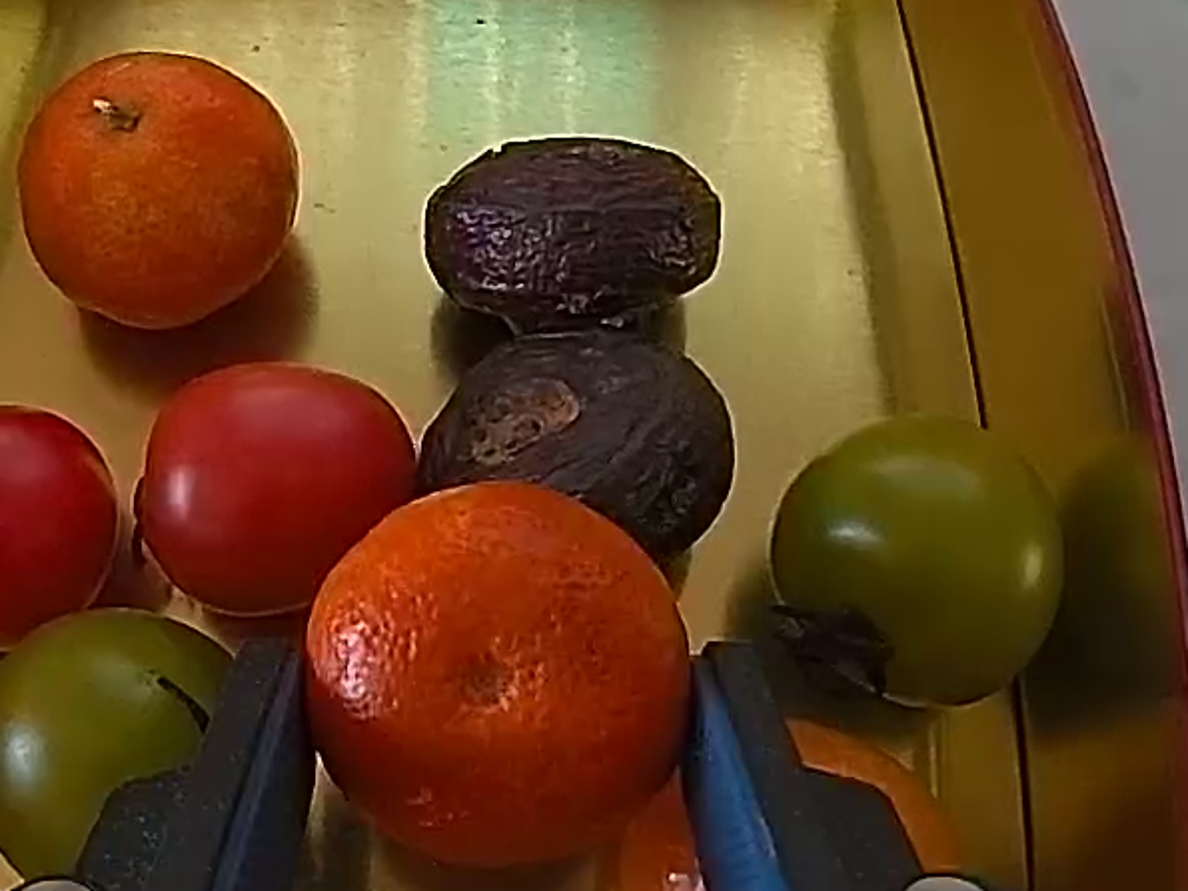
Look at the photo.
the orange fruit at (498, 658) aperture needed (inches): 1.4
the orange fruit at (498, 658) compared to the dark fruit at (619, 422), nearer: orange fruit
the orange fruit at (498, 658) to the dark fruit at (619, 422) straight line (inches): 1.7
